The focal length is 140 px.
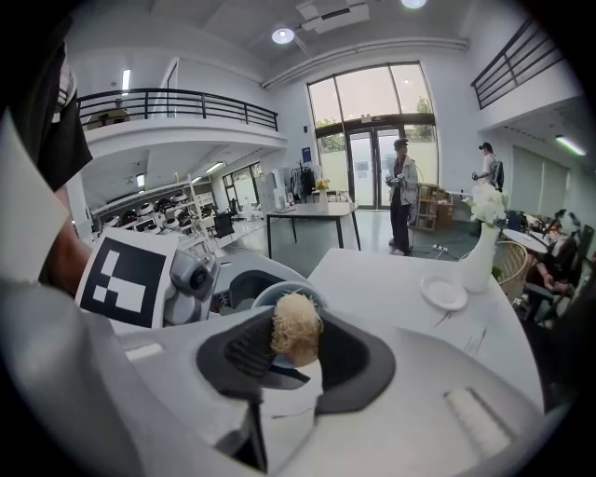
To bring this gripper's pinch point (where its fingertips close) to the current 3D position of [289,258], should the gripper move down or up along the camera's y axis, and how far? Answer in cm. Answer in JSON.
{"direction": "down", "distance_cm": 25.6}

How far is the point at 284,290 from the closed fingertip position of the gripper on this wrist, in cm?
2.5

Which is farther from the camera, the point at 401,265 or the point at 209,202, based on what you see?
the point at 209,202

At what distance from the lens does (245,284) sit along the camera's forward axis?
0.139 meters

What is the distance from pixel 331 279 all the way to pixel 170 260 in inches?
17.65

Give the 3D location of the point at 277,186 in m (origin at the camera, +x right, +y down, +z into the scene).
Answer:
(-0.722, -1.692, 4.395)

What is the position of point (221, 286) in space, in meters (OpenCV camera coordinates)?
(-0.072, 0.044, 0.116)

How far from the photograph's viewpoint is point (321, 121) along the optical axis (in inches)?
136.88

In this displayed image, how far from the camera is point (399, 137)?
2.696 meters

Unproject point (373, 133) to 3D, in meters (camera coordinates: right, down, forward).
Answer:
(2.008, -2.827, 2.999)

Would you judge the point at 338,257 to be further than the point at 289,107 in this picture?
No

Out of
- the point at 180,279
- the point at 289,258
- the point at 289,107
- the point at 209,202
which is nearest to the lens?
the point at 180,279

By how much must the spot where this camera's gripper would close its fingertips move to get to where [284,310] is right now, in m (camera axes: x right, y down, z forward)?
(-0.002, -0.007, -0.022)

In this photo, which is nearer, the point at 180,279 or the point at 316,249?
the point at 180,279

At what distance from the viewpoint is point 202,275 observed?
0.098 metres

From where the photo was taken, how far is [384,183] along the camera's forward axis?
3388 mm

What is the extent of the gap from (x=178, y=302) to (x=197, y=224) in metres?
3.623

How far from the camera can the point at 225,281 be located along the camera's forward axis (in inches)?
4.73

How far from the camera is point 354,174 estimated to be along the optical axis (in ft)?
12.257

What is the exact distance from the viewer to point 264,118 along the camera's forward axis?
3.531m

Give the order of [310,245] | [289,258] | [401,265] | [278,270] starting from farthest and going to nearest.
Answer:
[310,245]
[289,258]
[401,265]
[278,270]

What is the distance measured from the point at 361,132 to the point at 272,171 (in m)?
2.957

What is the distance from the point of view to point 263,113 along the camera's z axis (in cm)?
340.4

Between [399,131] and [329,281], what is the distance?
14.434ft

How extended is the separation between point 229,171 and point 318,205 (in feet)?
16.459

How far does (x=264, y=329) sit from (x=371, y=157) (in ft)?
14.573

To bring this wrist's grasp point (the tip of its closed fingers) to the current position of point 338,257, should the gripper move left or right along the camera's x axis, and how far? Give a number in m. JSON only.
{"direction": "right", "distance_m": 0.171}
